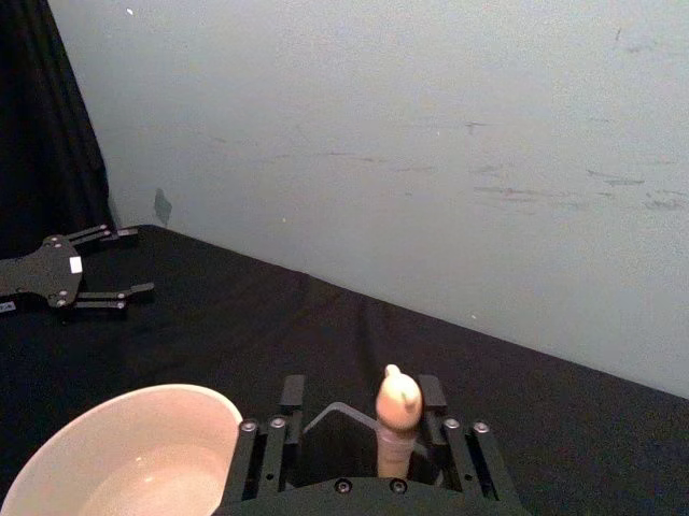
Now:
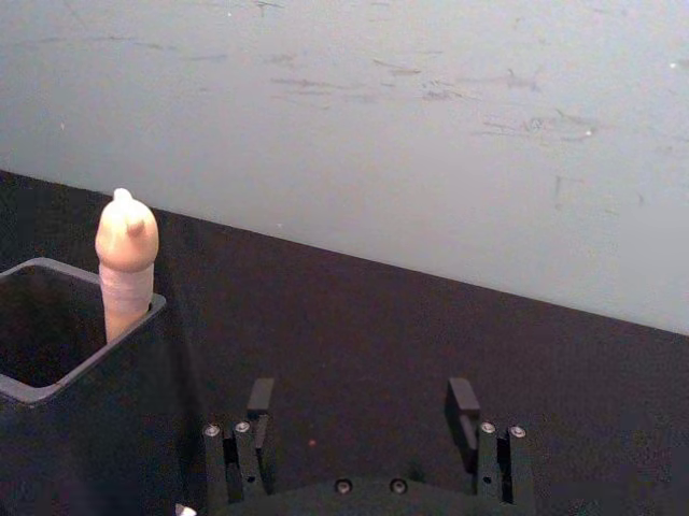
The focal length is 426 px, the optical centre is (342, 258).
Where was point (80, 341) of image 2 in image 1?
[357, 467]
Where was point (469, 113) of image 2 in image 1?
out of view
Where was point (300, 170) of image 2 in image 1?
[500, 269]
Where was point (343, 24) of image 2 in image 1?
[556, 139]
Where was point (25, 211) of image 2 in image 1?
[254, 292]
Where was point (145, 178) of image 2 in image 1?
[347, 266]
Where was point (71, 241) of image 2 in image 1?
[292, 324]
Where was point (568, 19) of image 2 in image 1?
out of view
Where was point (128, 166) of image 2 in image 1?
[333, 254]
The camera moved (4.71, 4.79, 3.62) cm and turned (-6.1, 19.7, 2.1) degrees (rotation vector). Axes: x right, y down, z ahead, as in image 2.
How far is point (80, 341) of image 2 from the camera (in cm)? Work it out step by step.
In image 1: (357, 467)
Lens distortion: small
Without the rotation = (357, 467) rotated by (6.1, -19.7, -2.1) degrees = (216, 423)
Disparity in x = 216 - 80 = 136 px
Pixels from centre = 216 - 342 = -126 px
Depth = (focal length * move right - pixels from centre * move ahead) / disparity = (426 * 4.71 - (-126) * 3.62) / 136 = (2006.46 - (-456.12)) / 136 = 2462.58 / 136 = 18.1 cm
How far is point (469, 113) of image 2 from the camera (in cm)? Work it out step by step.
In image 1: out of view, so can't triangulate
Estimated depth ~ 34.8 cm
